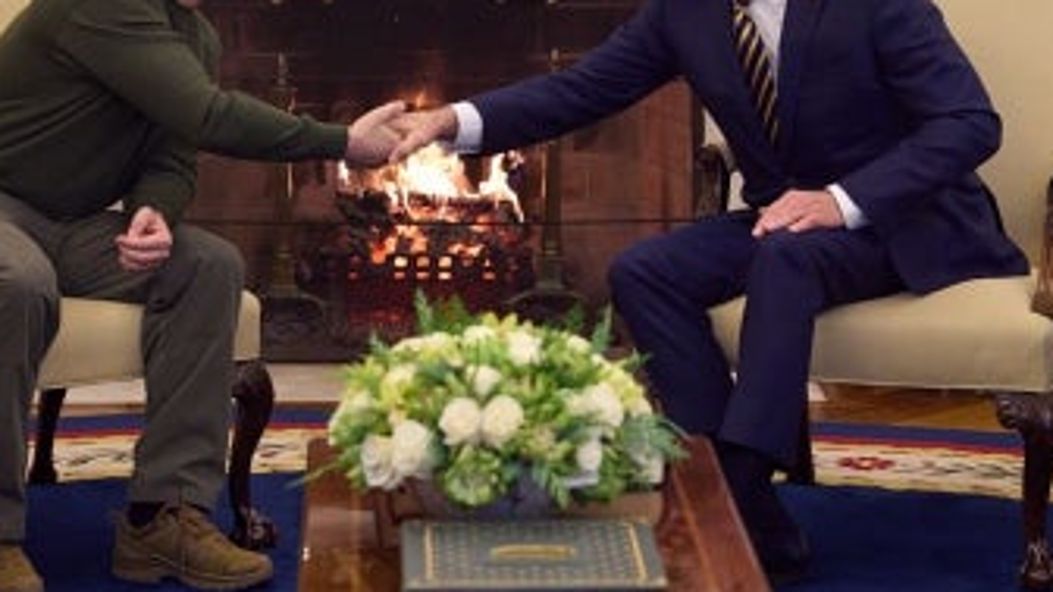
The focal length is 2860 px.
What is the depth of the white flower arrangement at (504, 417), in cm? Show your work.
Edge pixels: (335, 406), (682, 453)
Real span ≈ 38.6 cm
Span in pixels = sqrt((682 - 335)^2 + (453 - 406)^2) = 350 px
Depth = focal length * real span / span in pixels = 2860 * 38.6 / 350 = 315.4 cm
